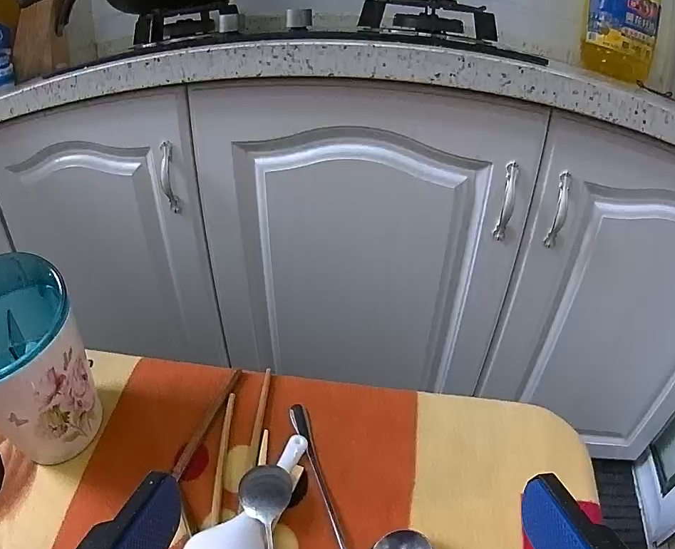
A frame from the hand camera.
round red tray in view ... no
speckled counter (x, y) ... (310, 62)
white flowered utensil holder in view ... yes
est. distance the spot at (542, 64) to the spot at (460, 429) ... 18 in
